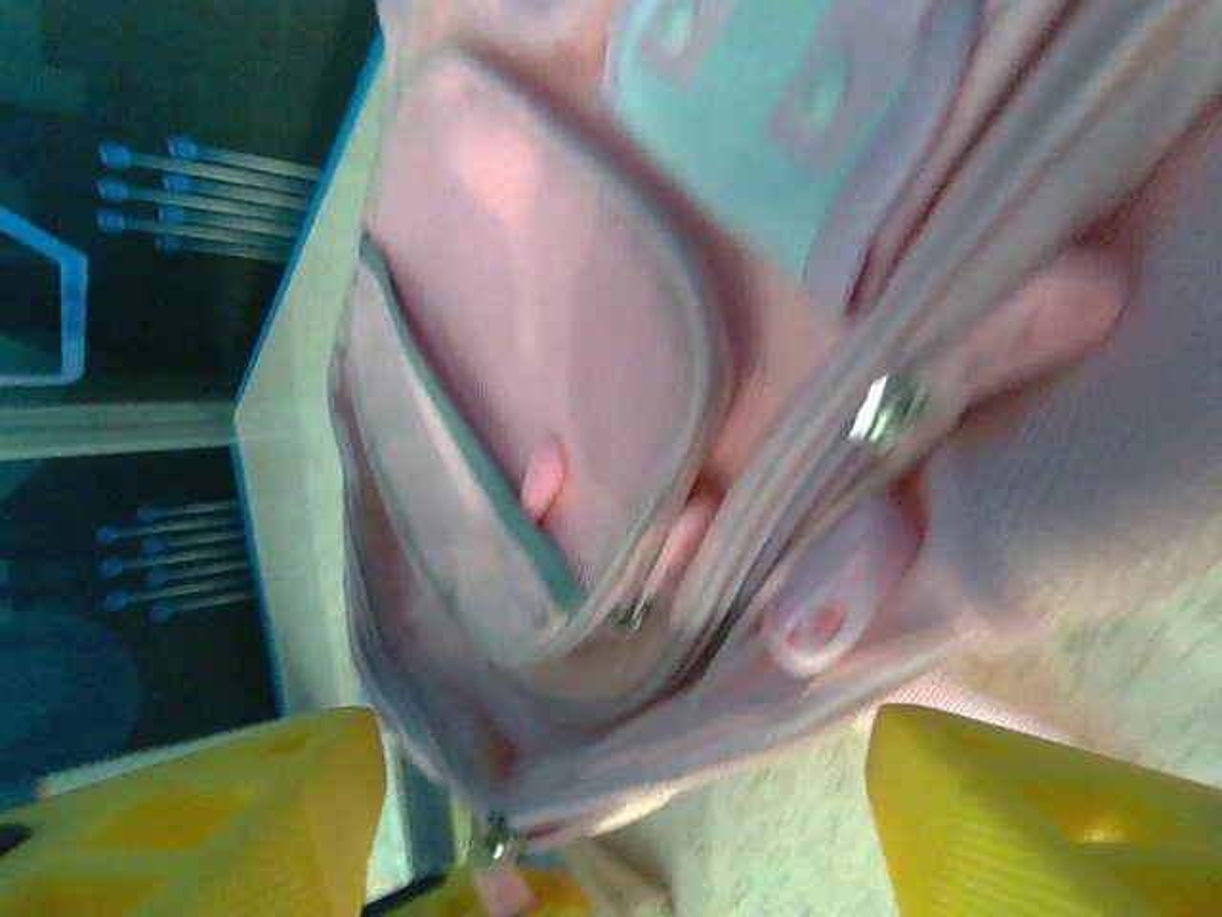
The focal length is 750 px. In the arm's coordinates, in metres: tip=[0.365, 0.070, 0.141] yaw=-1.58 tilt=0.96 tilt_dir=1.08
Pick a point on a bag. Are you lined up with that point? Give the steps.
Bag: pixel (745, 405)
Going straight down, the gripper lands at: (910, 641)
Offset right in the picture: about -0.048 m
Offset up in the picture: about 0.043 m
Picture right, in the arm's axes = (cos(yaw), sin(yaw)) = (cos(-1.58), sin(-1.58)) = (-0.009, -1.000)
Picture up, in the arm's axes = (-sin(yaw), cos(yaw)) = (1.000, -0.009)
Move = offset right * picture right + offset up * picture up = -0.048 * (-0.009, -1.000) + 0.043 * (1.000, -0.009) = (0.043, 0.048) m
New position = tip + move = (0.365, 0.070) + (0.043, 0.048) = (0.408, 0.118) m
Distance to move = sqrt(0.043^2 + 0.048^2) = 0.064 m
Lined up (within 0.02 m)? 0.064 >= 0.02, so no
